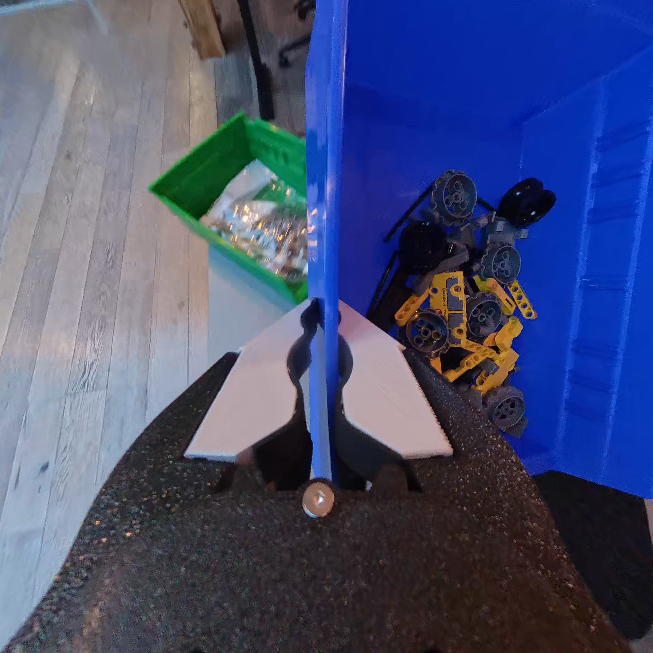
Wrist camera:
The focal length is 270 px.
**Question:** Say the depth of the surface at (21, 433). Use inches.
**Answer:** 42.3 inches

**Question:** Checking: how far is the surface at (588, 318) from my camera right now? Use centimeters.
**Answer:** 19.3 centimeters

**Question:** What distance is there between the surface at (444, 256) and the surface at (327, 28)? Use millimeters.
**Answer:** 141 millimeters

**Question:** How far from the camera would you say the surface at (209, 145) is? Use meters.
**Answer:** 0.456 meters

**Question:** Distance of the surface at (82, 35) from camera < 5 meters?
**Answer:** yep

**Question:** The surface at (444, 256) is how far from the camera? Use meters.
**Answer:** 0.195 meters

